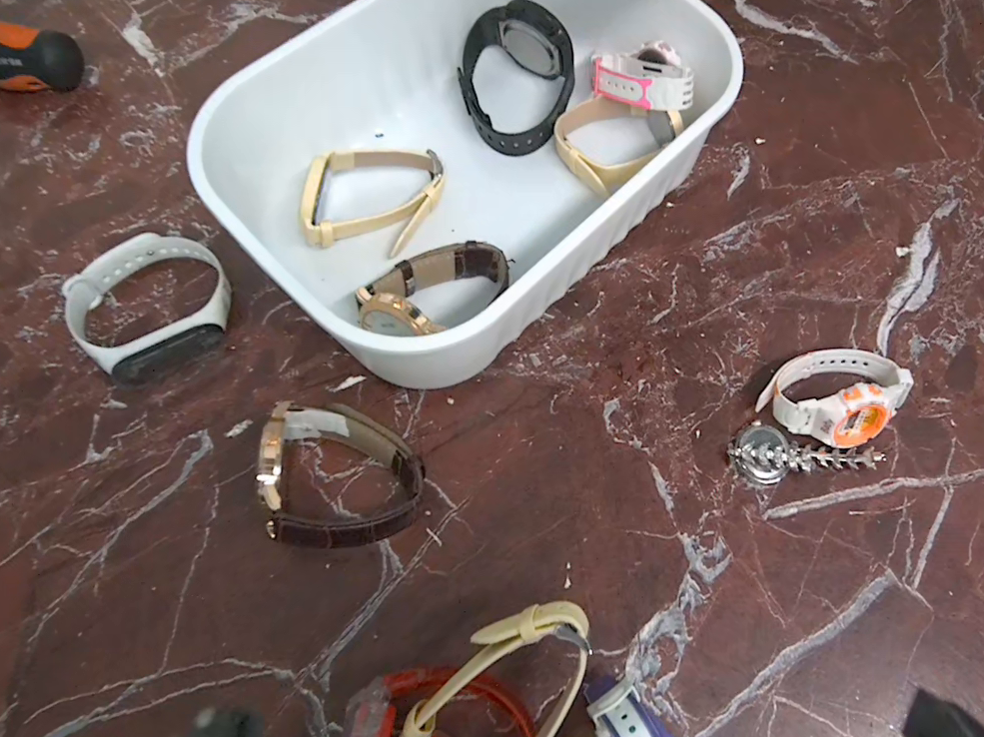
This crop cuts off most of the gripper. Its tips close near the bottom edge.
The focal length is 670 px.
Which is nearer to the fingertips of the gripper, the white-and-orange watch @ (840,398) or the white-banded watch @ (151,307)?
the white-and-orange watch

gripper to the silver metal watch @ (777,449): go left or go right?
right

Measure the gap from the fingertips to the brown-strapped watch @ (332,475).
roughly 226 mm

Advance the TCP 100 mm along its approach direction: would it remain short of the silver metal watch @ (777,449)? (yes/no)
yes

